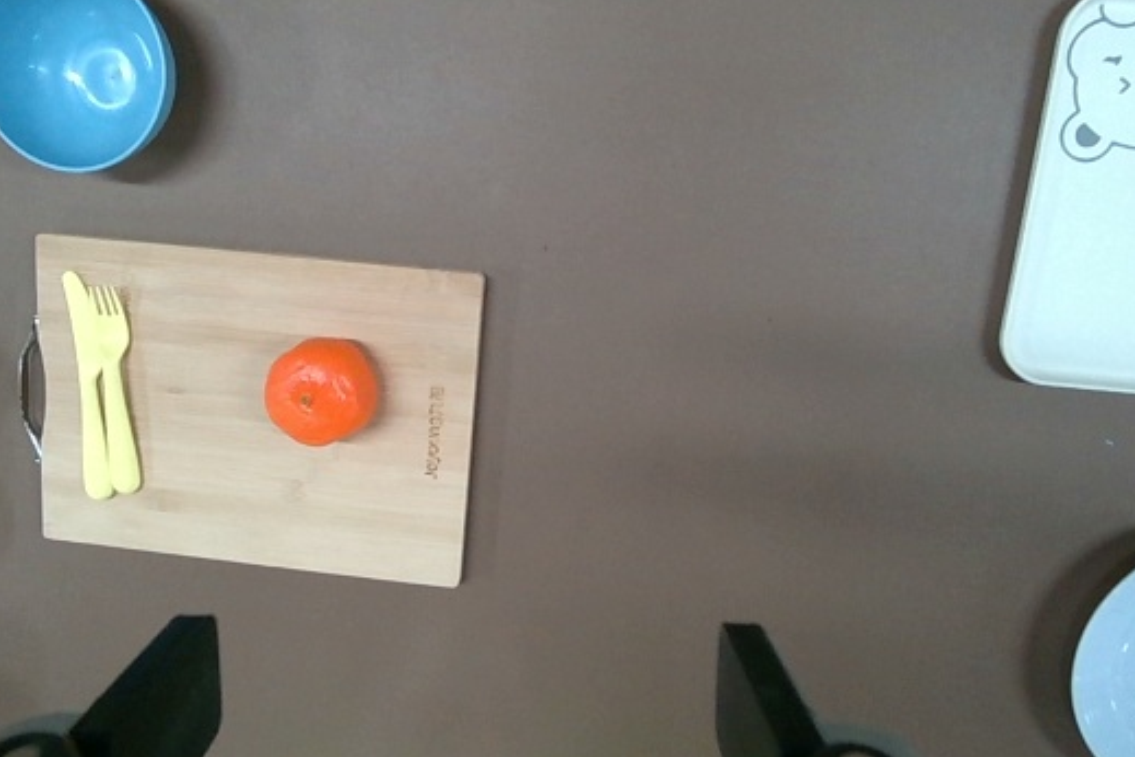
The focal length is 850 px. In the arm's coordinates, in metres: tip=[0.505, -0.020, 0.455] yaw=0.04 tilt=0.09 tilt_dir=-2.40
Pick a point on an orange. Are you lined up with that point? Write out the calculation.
Orange: pixel (324, 388)
Going straight down, the gripper lands at: (550, 344)
Offset right in the picture ≈ -0.148 m
Offset up in the picture ≈ -0.018 m
Picture right, in the arm's axes = (cos(yaw), sin(yaw)) = (cos(0.04), sin(0.04)) = (0.999, 0.040)
Picture up, in the arm's axes = (-sin(yaw), cos(yaw)) = (-0.040, 0.999)
Move = offset right * picture right + offset up * picture up = -0.148 * (0.999, 0.040) + (-0.018) * (-0.040, 0.999) = (-0.147, -0.024) m
Target = tip + move = (0.505, -0.020) + (-0.147, -0.024) = (0.358, -0.044) m
Distance to move = sqrt((-0.147)^2 + (-0.024)^2) = 0.149 m
Lined up (within 0.02 m)? 0.149 >= 0.02, so no
